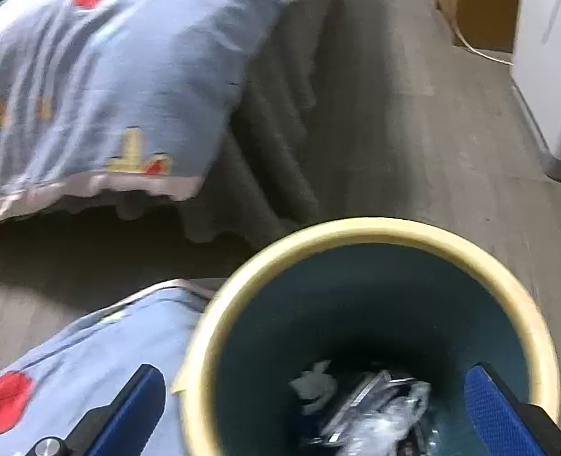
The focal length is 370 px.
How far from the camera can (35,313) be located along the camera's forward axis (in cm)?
66.4

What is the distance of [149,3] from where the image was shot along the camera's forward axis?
0.882 ft

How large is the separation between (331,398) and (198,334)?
9.39 inches

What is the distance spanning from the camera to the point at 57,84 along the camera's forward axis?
0.363 m

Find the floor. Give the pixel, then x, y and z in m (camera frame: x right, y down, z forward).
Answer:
[441,161], at (0.323, -0.141, 0.705)

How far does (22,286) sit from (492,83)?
132.4 cm

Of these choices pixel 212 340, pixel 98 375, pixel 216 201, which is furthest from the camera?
pixel 216 201

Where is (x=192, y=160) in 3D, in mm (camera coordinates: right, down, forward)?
(-70, -54, 287)

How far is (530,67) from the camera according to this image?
669mm

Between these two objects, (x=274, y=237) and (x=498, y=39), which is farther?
(x=498, y=39)

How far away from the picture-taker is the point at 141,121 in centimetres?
27.2

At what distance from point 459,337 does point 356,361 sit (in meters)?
0.151

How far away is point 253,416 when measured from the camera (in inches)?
12.46

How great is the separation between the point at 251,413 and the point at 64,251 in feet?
2.154

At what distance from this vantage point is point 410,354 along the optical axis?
1.268 ft

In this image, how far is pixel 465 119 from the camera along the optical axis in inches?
30.81

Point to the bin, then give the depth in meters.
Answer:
[532, 325], 0.212 meters

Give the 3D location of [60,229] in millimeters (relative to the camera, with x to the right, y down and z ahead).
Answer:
(-539, -10, 802)

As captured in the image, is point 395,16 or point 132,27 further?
point 395,16
